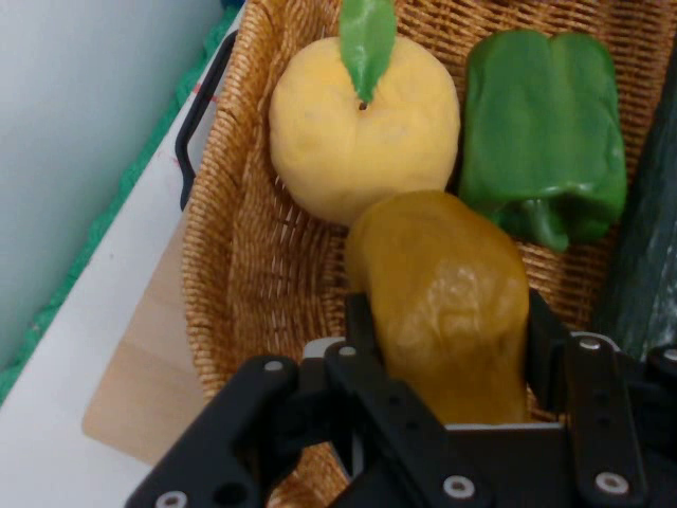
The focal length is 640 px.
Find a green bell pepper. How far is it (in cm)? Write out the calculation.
Pixel: (545, 123)
Edge pixels: (537, 245), (554, 37)
Span in pixels = sqrt((554 - 537)^2 + (245 - 37)^2) = 209 px
Actual span: about 8.5 cm
Distance = focal length * actual span / span in pixels = 640 * 8.5 / 209 = 26.0 cm
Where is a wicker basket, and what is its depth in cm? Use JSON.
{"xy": [238, 265], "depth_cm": 27.2}
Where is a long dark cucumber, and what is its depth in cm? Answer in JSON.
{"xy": [651, 265], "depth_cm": 24.8}
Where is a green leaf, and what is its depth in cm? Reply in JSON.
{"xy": [367, 48], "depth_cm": 25.3}
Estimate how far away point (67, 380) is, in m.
0.324
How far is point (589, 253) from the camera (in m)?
0.296
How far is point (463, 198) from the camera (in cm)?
26.0
